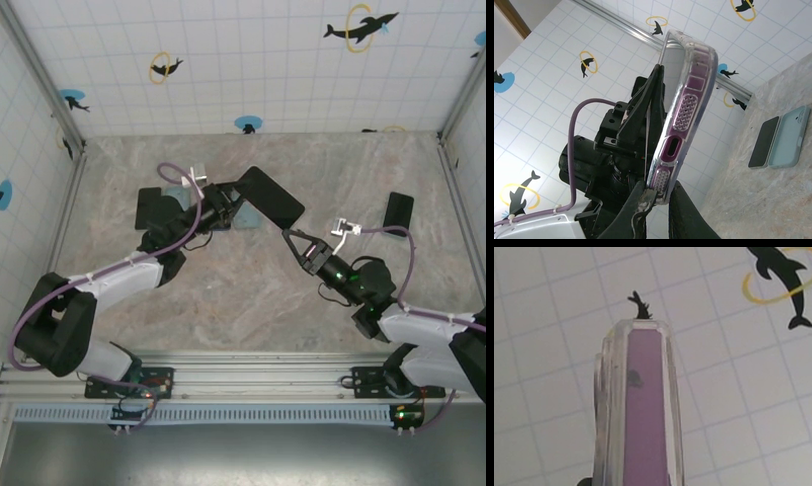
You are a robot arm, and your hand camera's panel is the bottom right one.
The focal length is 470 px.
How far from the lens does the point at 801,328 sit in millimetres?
750

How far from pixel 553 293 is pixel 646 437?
27.78 inches

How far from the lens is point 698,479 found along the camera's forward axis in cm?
72.4

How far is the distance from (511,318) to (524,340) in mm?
43

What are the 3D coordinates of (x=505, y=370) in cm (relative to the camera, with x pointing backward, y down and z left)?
(-73.9, 0.7, 23.5)

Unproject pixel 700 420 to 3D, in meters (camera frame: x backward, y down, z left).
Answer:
(-0.734, 0.081, -0.072)

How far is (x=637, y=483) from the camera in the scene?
0.244 ft

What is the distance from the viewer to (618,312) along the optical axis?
0.751 m

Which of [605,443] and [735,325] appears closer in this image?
[605,443]

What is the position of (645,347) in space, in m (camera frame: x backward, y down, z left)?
(-0.092, -0.004, 0.002)

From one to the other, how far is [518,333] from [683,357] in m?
0.266

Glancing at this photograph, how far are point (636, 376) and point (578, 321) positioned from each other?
2.218ft

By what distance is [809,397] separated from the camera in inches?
29.07

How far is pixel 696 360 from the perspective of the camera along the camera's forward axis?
0.743m

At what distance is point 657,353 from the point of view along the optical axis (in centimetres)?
9.2

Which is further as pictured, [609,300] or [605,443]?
[609,300]

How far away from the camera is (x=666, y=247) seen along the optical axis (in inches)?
30.03

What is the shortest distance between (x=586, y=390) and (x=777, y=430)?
0.979 ft

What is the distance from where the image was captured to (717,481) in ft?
2.375
